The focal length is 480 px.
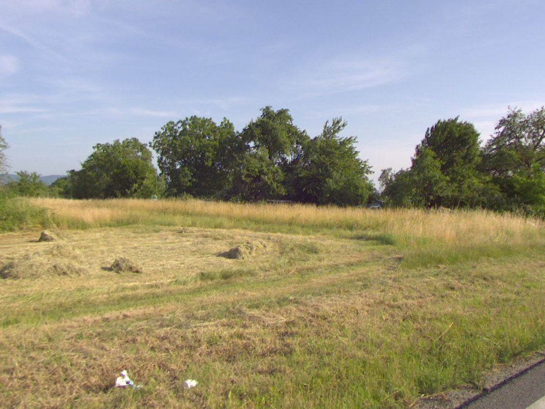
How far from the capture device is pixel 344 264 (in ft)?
44.9

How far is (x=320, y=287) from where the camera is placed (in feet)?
31.8

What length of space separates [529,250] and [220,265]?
1177 cm

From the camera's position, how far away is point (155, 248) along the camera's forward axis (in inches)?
646

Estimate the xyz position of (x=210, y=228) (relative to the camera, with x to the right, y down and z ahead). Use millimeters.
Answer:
(-3077, 1169, 23765)

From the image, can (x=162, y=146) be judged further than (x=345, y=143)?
Yes

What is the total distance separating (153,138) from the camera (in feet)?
211

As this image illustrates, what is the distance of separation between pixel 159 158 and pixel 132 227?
1666 inches

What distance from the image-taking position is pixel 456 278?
12.1 metres

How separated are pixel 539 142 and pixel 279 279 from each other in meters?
44.9

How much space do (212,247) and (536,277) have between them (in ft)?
33.6

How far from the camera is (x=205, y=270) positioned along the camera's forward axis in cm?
1197

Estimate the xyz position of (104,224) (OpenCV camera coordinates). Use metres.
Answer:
(-8.81, 1.02, 24.75)

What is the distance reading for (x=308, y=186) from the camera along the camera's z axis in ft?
160

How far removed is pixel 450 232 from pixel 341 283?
34.4ft

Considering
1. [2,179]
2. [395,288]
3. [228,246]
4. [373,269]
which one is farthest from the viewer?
[2,179]

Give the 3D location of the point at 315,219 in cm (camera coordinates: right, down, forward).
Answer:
(237, 80, 2742)

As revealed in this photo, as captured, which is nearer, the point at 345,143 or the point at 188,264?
the point at 188,264

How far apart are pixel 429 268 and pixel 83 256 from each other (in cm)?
981

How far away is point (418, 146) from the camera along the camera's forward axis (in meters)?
42.4

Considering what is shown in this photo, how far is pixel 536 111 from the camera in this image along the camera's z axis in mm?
48651

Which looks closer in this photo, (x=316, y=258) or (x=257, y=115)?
(x=316, y=258)

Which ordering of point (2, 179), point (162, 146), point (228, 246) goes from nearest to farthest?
point (228, 246)
point (2, 179)
point (162, 146)
